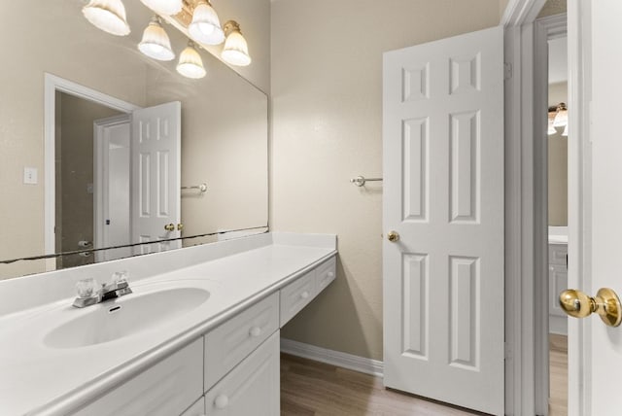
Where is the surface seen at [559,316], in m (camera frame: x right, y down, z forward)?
(2.10, 0.92, 2.38)

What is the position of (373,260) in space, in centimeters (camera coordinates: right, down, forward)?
(39, 33, 177)

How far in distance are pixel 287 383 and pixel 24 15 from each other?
77.4 inches

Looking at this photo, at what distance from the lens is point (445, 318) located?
1.50 meters

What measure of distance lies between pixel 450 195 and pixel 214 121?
136 centimetres

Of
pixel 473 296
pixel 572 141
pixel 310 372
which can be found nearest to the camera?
pixel 572 141

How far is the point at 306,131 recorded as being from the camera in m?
1.93

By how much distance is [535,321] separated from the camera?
140 cm

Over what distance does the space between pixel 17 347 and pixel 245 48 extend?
5.26 feet

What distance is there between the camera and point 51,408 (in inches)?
16.0

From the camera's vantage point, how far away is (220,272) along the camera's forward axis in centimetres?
123

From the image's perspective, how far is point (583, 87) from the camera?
61 cm

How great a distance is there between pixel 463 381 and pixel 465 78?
1573mm

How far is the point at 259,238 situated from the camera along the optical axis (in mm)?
1913

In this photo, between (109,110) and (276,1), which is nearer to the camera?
(109,110)

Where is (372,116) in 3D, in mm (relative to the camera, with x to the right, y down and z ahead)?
(384, -571, 1748)

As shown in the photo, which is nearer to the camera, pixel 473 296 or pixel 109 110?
pixel 109 110

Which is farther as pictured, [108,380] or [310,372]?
[310,372]

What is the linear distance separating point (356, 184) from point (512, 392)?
137cm

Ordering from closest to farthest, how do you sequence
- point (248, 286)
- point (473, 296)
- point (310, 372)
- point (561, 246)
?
point (248, 286) < point (473, 296) < point (310, 372) < point (561, 246)

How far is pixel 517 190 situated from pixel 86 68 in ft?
6.21

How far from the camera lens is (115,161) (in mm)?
1080

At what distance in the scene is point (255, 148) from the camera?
1.93 meters
